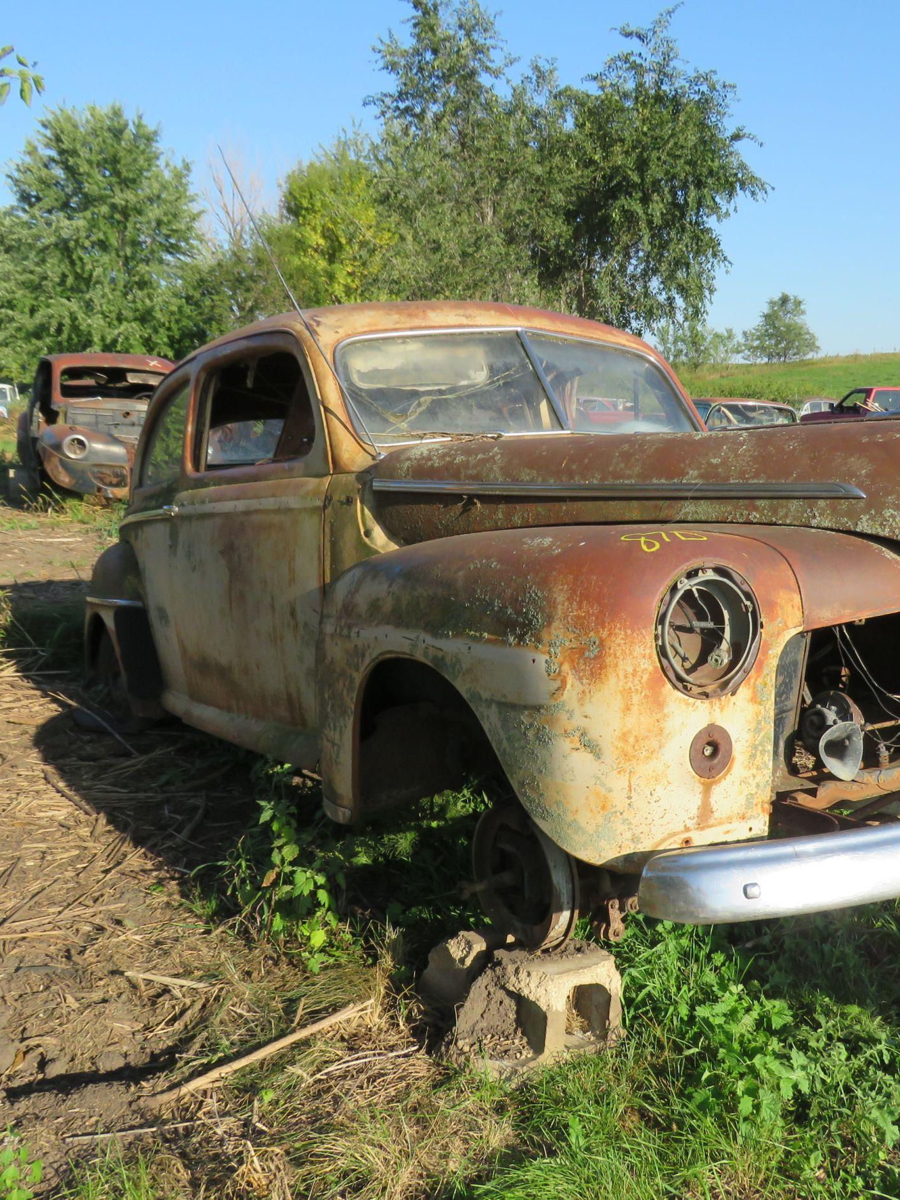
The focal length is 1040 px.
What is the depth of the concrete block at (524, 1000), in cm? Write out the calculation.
Edge pixels: (455, 1009), (621, 1008)
Actual size: about 36.4 cm
Apparent size = sqrt((621 - 455)^2 + (1009 - 1008)^2) = 166 px
Distance from the camera = focal length * actual size / apparent size = 1040 * 36.4 / 166 = 228.0 cm
